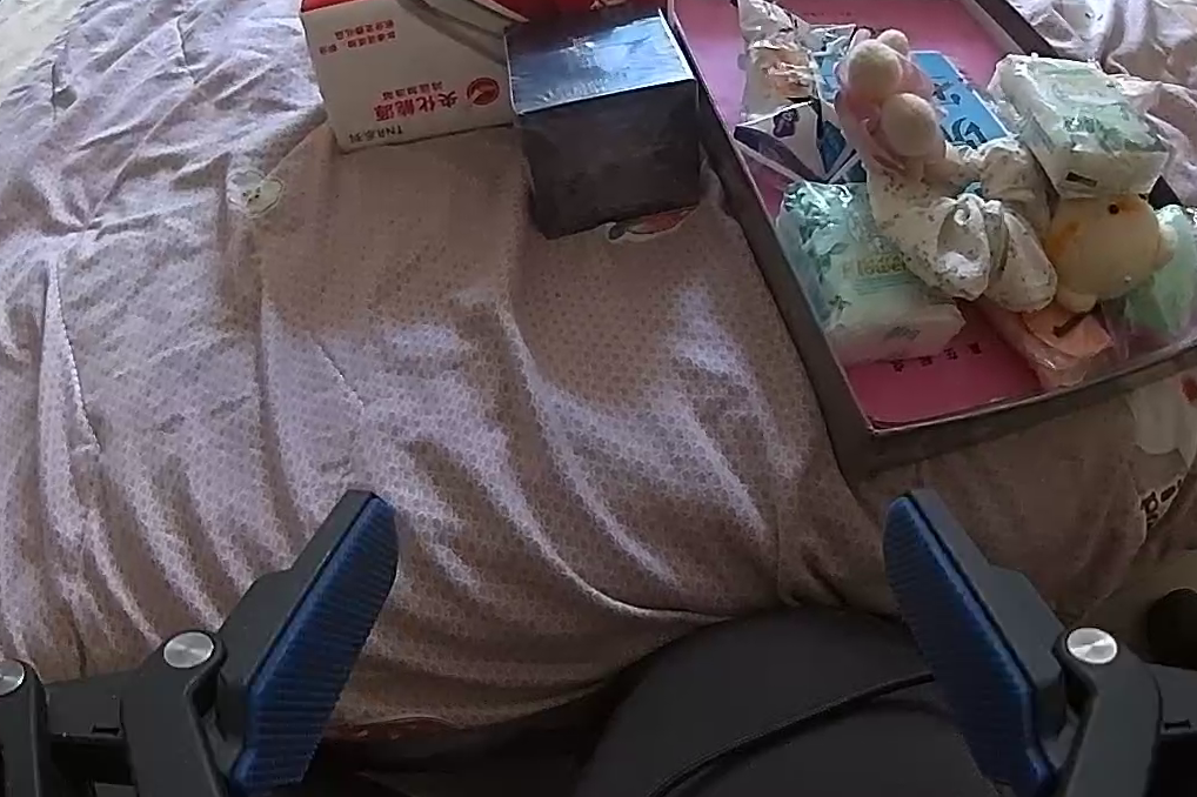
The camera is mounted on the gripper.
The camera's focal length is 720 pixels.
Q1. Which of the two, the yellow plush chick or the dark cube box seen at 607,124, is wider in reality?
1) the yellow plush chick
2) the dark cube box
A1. 2) the dark cube box

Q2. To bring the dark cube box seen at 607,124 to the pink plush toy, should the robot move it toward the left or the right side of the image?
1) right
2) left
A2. 1) right

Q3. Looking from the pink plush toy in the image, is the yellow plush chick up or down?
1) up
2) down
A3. 2) down

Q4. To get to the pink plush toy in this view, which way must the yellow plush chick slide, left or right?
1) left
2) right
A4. 1) left

